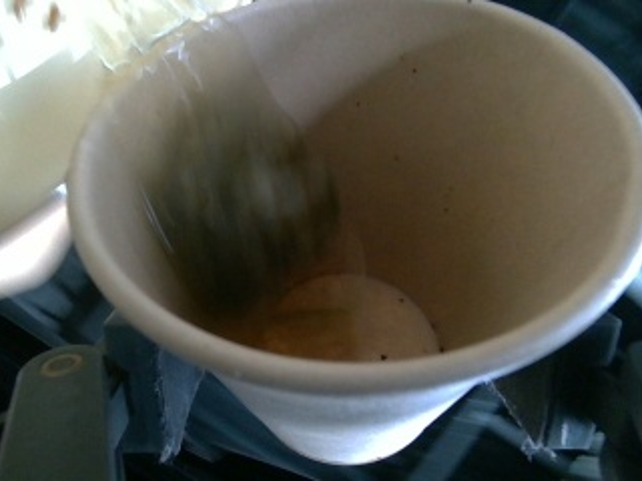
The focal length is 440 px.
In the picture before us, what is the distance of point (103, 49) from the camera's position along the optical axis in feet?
0.363

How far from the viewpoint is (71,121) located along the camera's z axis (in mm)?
107

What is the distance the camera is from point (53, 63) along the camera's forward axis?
0.327 ft

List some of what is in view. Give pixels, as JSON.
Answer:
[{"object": "paper cup", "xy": [434, 201]}]

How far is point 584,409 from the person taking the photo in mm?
70

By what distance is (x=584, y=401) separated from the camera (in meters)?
0.070

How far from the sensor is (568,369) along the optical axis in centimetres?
6.8
